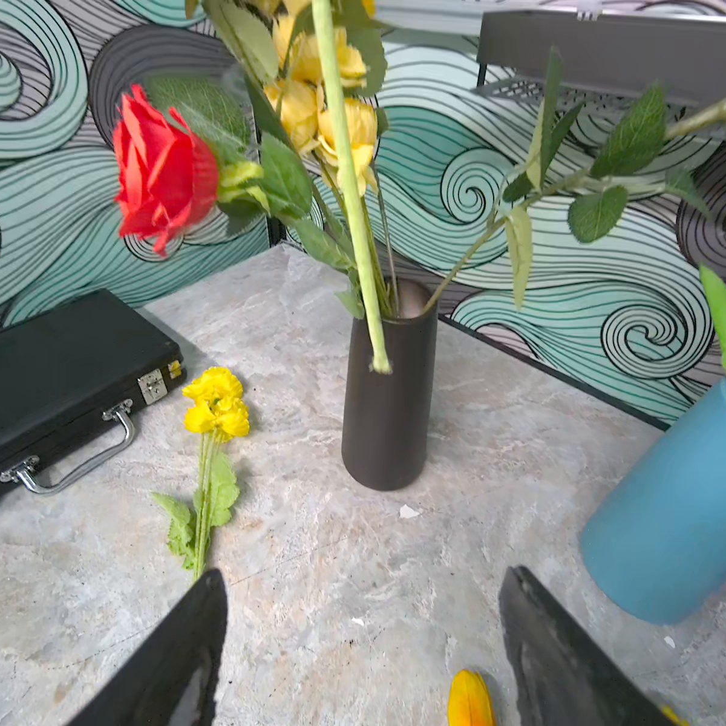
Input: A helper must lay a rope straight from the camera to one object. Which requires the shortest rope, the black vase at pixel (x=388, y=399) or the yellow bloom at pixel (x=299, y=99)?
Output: the yellow bloom
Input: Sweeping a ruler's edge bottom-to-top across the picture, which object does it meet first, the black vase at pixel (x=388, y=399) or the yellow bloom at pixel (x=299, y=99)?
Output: the black vase
